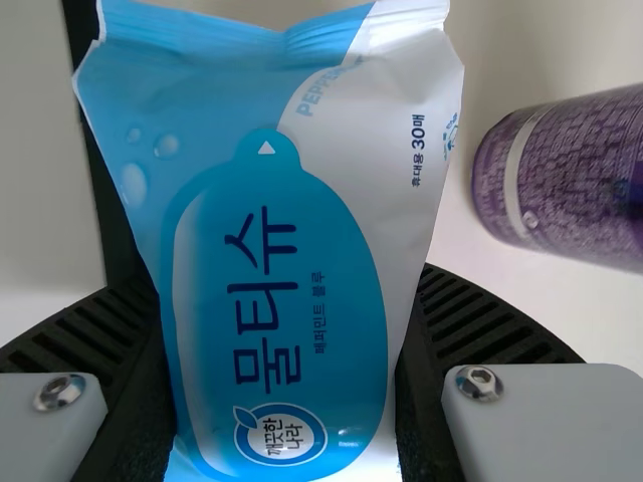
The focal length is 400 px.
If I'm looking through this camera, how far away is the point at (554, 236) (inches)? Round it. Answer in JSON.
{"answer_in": 5}
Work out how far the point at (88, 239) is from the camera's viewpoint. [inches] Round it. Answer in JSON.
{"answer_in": 5}
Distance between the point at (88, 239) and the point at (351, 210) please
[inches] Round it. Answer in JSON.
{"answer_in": 4}
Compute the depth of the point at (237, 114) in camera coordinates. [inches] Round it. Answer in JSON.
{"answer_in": 3}
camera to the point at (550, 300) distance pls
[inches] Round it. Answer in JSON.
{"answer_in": 7}
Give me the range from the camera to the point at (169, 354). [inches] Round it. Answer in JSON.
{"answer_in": 3}
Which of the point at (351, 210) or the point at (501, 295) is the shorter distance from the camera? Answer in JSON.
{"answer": "point at (351, 210)"}
